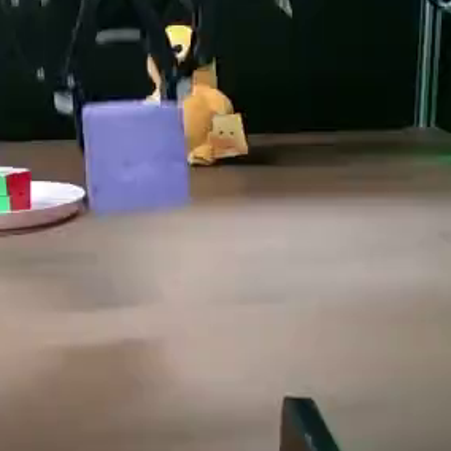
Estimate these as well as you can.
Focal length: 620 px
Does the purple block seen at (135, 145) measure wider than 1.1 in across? yes
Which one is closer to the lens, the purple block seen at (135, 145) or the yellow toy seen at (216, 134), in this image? the purple block
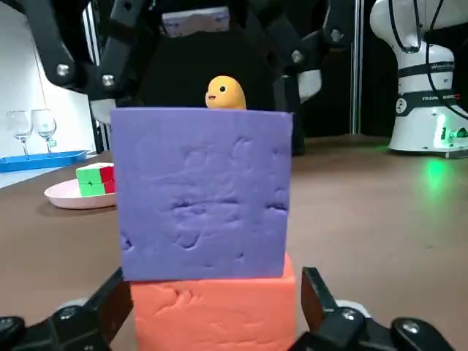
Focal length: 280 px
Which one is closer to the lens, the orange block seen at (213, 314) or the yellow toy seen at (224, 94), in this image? the orange block
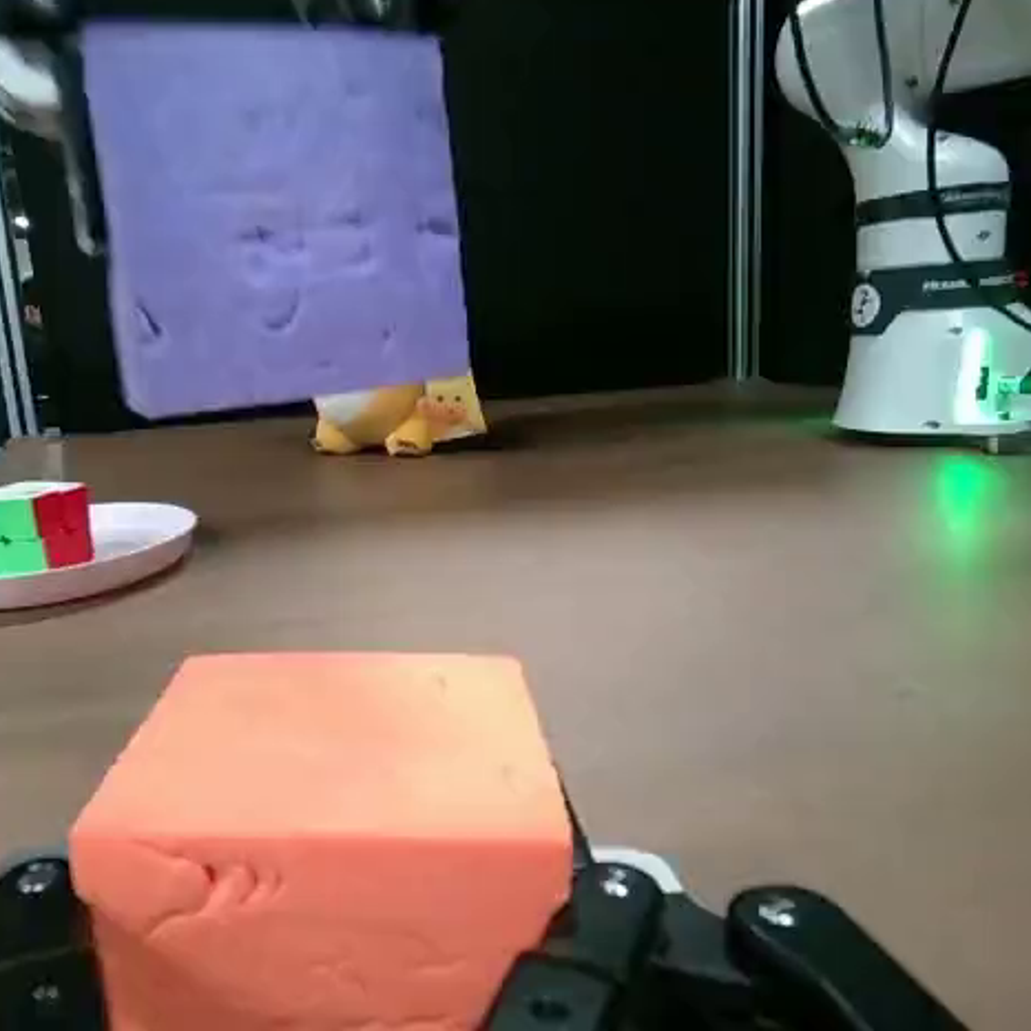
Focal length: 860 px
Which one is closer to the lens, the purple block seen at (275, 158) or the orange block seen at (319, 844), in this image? the orange block
